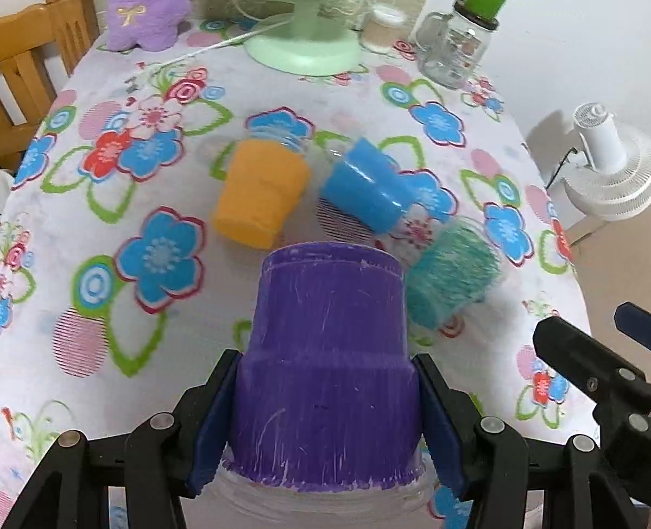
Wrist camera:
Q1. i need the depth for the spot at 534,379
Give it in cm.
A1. approx. 28.8 centimeters

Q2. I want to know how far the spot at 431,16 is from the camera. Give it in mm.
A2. approx. 416 millimeters

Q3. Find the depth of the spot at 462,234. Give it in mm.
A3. approx. 257 millimeters

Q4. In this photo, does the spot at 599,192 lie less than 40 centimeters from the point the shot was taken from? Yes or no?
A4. no

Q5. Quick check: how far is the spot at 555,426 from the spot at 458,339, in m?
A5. approx. 0.170 meters

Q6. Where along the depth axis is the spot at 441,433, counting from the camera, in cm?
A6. approx. 7.7 centimeters

